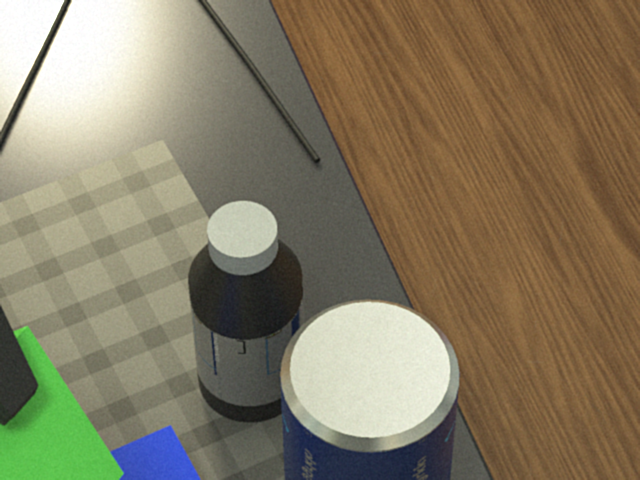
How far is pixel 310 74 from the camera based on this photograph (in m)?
1.926

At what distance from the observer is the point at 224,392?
0.929 m

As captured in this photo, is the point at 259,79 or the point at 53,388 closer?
the point at 53,388

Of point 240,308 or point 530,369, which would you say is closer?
point 240,308

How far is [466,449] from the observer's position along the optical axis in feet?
3.075

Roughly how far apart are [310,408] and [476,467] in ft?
0.453

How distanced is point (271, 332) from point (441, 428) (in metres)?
0.101

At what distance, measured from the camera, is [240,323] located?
879 millimetres

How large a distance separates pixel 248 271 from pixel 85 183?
192mm

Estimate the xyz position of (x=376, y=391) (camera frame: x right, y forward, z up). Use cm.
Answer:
(2.3, 82.7, -6.2)

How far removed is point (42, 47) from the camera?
1.080 m

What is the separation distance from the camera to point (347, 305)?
2.795 feet

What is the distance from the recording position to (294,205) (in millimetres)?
1021

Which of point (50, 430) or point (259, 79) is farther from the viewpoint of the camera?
point (259, 79)

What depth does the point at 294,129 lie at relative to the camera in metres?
1.046

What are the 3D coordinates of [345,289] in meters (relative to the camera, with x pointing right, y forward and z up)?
(0.013, 0.991, -0.024)

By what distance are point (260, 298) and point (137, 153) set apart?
19.3 centimetres
